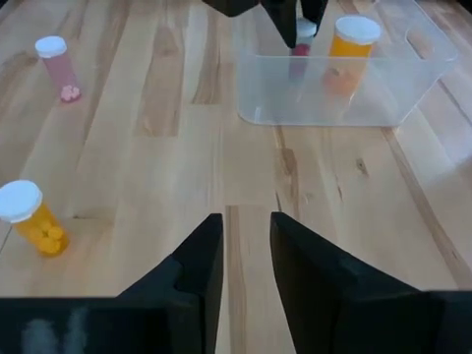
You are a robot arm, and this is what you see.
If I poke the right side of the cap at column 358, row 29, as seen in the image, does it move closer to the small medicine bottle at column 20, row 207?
Yes.

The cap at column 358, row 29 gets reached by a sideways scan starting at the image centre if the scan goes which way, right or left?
Right.

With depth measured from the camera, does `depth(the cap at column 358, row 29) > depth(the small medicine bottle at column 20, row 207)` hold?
Yes.

